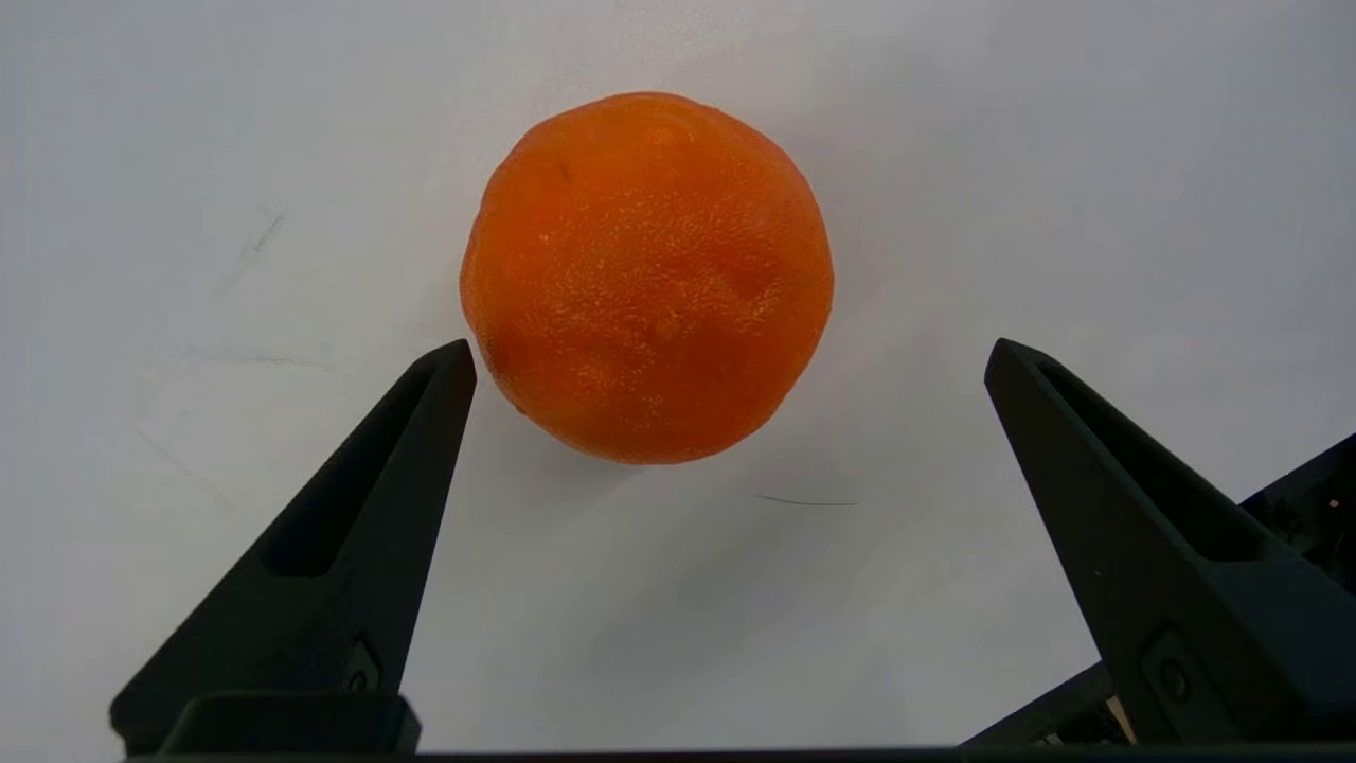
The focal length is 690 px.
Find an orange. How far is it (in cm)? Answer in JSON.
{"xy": [646, 278], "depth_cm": 11.1}
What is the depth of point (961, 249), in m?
0.184
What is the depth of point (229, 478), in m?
0.194
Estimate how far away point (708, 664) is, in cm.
22.1
